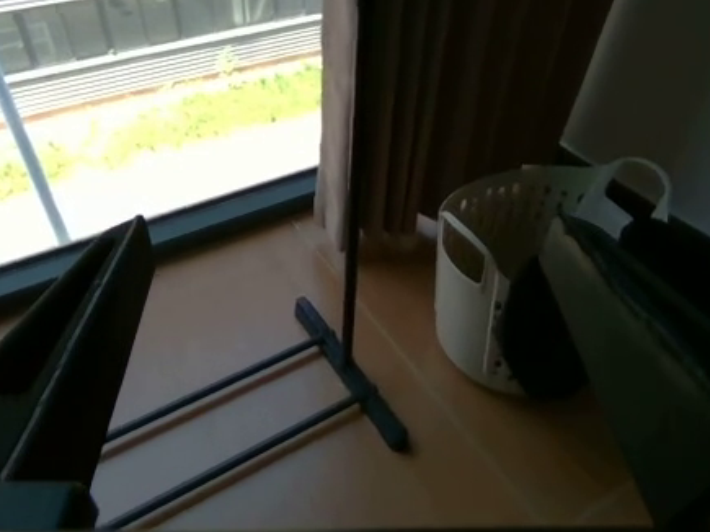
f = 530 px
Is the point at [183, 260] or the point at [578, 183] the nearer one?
The point at [578, 183].
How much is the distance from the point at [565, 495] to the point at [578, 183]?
Roughly 66 centimeters.
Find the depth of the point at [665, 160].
Roughly 145 centimeters.
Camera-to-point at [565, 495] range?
Roughly 107 centimeters.
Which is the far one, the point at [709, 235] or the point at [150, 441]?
The point at [709, 235].
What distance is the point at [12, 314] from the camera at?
Roughly 137 centimeters.
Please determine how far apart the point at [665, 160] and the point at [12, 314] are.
Roughly 179 centimeters.
